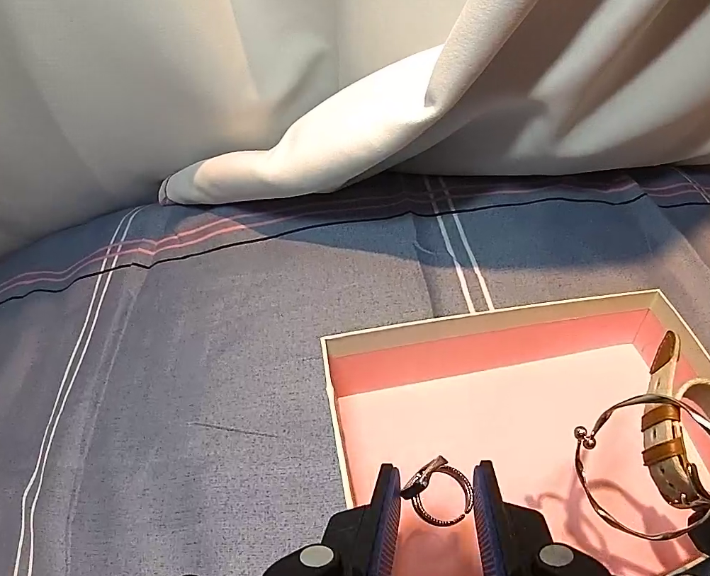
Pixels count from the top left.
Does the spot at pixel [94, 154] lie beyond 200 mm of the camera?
yes
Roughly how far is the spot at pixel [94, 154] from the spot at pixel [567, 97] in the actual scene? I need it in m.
0.390 m
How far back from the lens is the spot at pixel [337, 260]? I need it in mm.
317 mm
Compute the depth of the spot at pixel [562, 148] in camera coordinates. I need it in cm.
29.2 cm
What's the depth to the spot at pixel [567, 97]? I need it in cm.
24.5 cm
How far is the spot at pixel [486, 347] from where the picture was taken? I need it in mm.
225 mm
